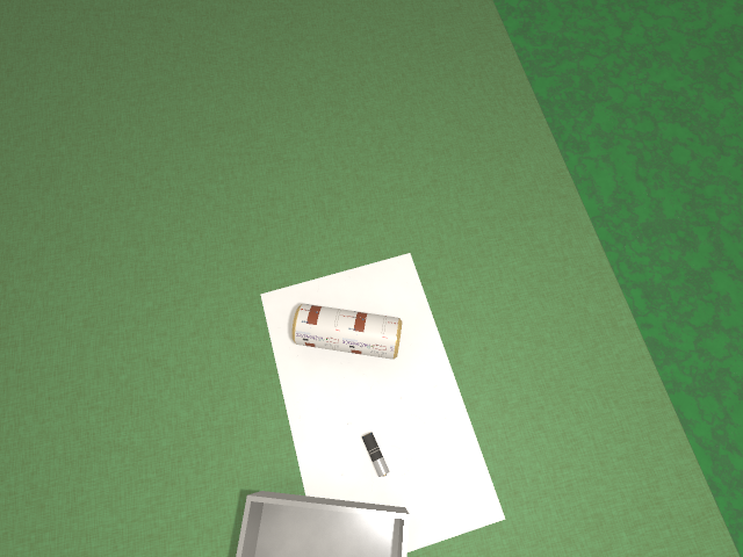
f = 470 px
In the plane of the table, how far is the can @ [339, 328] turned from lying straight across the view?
9 degrees
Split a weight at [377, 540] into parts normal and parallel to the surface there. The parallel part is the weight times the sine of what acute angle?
0 degrees
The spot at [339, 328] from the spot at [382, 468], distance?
17 cm
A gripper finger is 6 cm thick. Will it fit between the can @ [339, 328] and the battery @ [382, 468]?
yes
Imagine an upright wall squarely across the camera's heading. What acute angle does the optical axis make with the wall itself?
21 degrees
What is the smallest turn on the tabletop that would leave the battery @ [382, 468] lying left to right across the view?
65 degrees
